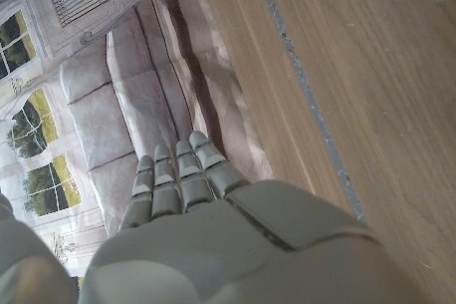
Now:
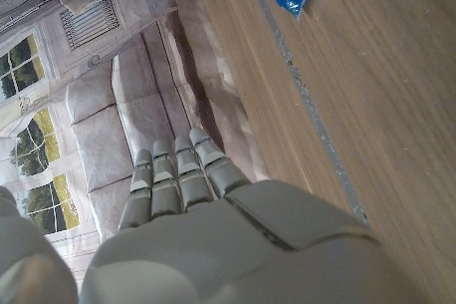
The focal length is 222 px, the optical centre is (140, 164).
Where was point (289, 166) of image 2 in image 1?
[281, 137]
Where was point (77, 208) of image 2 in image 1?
[78, 187]
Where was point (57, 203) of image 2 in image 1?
[57, 183]
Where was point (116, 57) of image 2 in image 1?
[110, 33]
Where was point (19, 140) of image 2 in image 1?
[15, 122]
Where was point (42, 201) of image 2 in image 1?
[42, 182]
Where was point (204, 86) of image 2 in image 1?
[199, 60]
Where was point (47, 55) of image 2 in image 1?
[37, 32]
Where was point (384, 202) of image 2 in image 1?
[365, 164]
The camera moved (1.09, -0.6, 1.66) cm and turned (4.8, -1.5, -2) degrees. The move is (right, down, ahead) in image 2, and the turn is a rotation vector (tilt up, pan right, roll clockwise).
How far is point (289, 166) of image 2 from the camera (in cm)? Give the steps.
Match in image 1: (281, 137)
Lens distortion: small
Corrected for the turn = (281, 137) rotated by (-4.8, 1.5, 2) degrees = (289, 161)
Parallax in y = 161 - 166 = -5 px, too small to triangulate
Depth ≈ 41.4 cm
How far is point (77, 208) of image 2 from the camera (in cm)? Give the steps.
Match in image 1: (78, 187)
Lens distortion: small
Corrected for the turn = (78, 187) rotated by (-4.8, 1.5, 2) degrees = (82, 204)
Parallax in x = 82 - 77 = 5 px, too small to triangulate
Depth ≈ 62.2 cm
